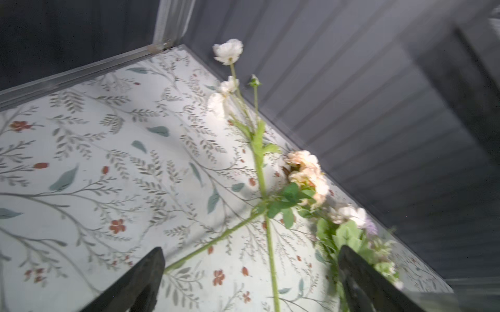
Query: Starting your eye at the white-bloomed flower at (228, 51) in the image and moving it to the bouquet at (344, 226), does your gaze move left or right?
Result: Right.
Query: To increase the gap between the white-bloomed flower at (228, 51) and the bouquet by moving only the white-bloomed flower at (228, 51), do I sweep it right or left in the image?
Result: Left.
